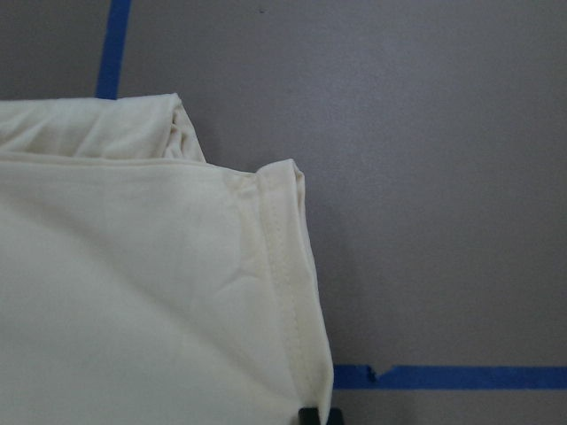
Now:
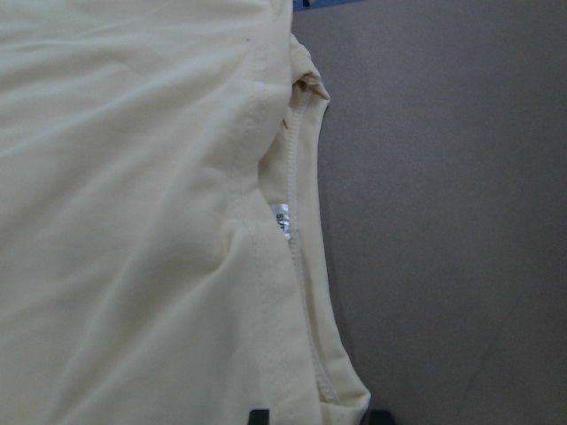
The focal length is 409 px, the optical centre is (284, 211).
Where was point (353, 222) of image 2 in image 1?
out of view
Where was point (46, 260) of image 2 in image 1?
out of view
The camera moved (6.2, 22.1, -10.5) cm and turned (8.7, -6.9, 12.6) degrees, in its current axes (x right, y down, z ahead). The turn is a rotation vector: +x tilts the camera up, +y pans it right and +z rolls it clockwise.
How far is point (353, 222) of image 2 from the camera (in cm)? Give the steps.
In image 1: out of view, so can't triangulate
Depth ≈ 19.8 cm
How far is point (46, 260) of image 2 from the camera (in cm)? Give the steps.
In image 1: out of view, so can't triangulate
Depth ≈ 19.2 cm
